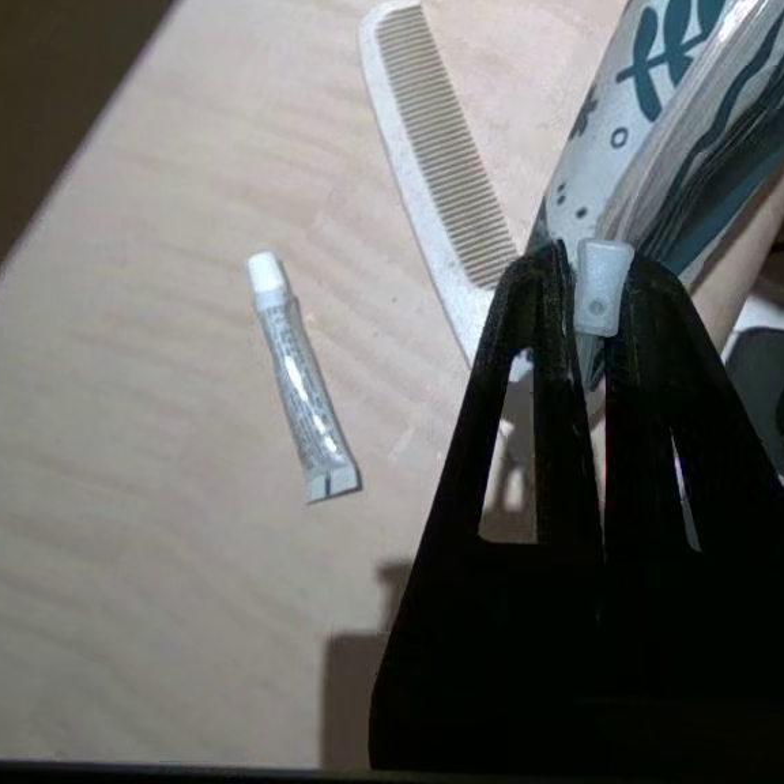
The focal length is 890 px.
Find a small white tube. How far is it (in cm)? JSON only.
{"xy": [323, 452], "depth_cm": 25.2}
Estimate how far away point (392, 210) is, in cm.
27.1
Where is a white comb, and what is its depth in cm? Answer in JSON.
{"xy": [468, 244], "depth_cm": 26.8}
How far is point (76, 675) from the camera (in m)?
0.242
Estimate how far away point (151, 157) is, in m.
0.275
